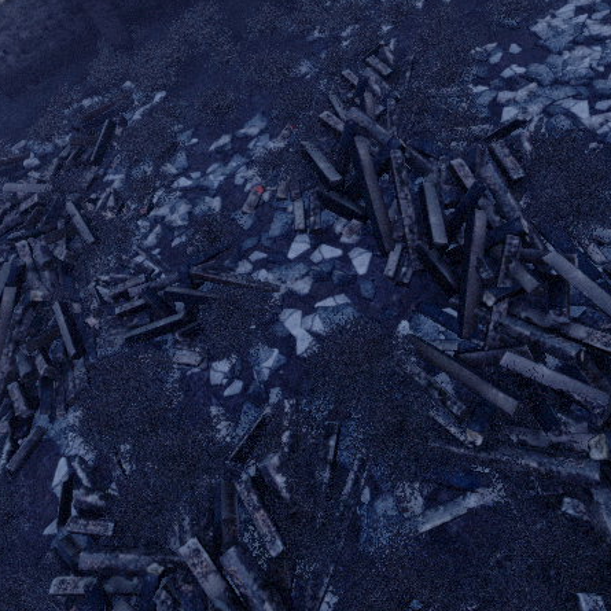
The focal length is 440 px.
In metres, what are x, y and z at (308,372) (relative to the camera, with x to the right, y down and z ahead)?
(0.02, 0.86, 5.88)

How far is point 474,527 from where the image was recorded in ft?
15.0

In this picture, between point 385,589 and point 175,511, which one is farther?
point 175,511

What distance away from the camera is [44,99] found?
12894 millimetres

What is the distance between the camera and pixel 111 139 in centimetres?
991

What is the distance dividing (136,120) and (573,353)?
1019 cm

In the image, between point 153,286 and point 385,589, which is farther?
point 153,286

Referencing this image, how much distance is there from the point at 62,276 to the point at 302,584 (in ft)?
21.1

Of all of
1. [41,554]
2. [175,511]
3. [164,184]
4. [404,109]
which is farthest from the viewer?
[164,184]

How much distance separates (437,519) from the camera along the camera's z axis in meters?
4.56

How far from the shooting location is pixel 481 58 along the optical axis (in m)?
7.73

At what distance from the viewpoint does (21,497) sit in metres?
6.28

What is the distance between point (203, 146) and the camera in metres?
9.10

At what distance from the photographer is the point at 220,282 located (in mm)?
6673

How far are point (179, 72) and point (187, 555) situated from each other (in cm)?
1107

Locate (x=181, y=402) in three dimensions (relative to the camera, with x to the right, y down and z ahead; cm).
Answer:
(-172, 133, 617)

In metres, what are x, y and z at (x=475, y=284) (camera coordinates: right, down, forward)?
(2.06, -0.27, 5.42)

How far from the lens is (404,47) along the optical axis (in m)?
8.66

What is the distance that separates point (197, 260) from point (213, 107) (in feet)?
13.5

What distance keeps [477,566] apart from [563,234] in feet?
12.6

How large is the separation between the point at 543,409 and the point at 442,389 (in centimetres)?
93

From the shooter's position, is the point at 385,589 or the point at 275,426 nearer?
the point at 385,589

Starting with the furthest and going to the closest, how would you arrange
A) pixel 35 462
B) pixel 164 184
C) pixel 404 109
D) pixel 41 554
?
pixel 164 184
pixel 404 109
pixel 35 462
pixel 41 554
